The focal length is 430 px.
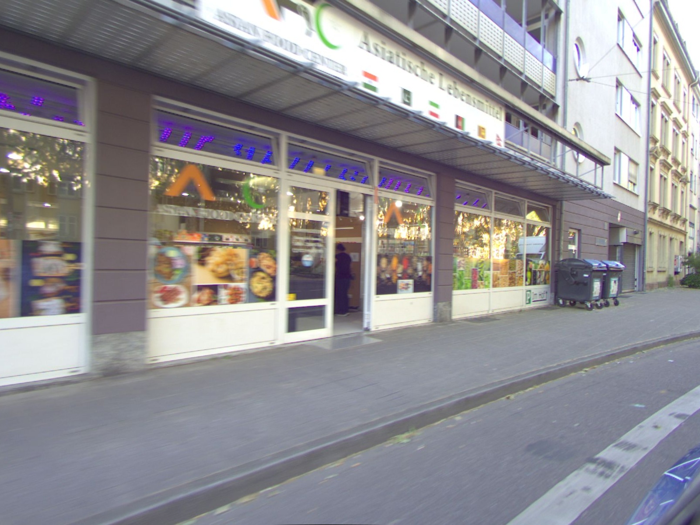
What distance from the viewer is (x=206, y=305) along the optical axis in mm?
5333

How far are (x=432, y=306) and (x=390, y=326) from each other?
4.77 ft

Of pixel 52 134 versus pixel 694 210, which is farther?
pixel 694 210

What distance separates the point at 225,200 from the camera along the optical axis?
18018mm

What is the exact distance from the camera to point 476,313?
33.4ft

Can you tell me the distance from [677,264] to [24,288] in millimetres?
34609

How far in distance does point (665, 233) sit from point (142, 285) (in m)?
29.8

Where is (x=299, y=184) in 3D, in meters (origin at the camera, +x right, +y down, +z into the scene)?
(-0.76, -1.11, 6.35)

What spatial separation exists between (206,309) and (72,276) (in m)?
1.53

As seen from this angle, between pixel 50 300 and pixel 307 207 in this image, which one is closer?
pixel 50 300

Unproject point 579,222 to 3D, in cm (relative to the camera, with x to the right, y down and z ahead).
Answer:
(769, -131, 1494)

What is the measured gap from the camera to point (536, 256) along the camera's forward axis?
550 inches

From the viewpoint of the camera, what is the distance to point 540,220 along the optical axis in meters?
12.7

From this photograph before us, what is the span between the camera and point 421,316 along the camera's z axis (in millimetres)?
8667

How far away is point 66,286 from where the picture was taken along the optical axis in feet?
13.8

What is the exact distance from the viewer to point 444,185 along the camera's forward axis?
8.94 meters

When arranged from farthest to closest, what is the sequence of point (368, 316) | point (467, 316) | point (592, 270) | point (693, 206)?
point (693, 206) > point (592, 270) > point (467, 316) > point (368, 316)

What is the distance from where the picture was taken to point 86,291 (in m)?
4.37

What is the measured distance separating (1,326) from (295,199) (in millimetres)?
10906

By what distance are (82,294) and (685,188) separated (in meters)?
37.0

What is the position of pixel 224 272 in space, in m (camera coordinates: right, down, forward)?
(-1.61, 0.12, 5.51)

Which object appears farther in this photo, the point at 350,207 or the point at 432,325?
the point at 350,207

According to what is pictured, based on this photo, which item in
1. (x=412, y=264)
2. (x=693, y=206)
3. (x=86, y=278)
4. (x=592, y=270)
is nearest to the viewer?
(x=86, y=278)
